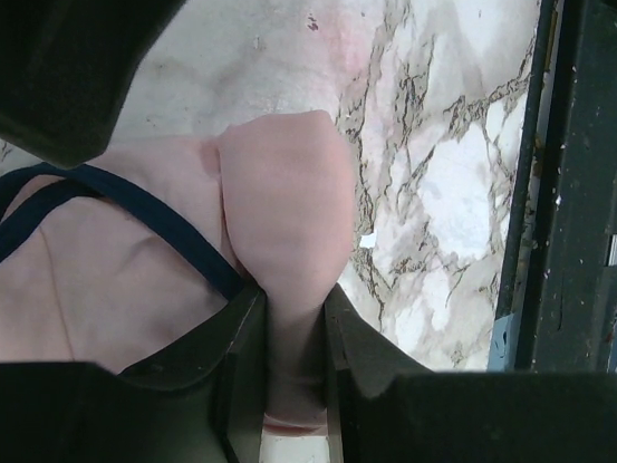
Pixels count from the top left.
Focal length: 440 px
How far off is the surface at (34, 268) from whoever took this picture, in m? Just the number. 0.119
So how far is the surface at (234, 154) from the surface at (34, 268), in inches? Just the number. 2.5
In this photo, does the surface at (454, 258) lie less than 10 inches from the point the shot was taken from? Yes
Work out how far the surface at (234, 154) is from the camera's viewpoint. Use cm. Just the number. 12.6
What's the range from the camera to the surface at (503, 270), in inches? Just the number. 8.0
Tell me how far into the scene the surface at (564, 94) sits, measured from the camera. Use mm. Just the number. 209
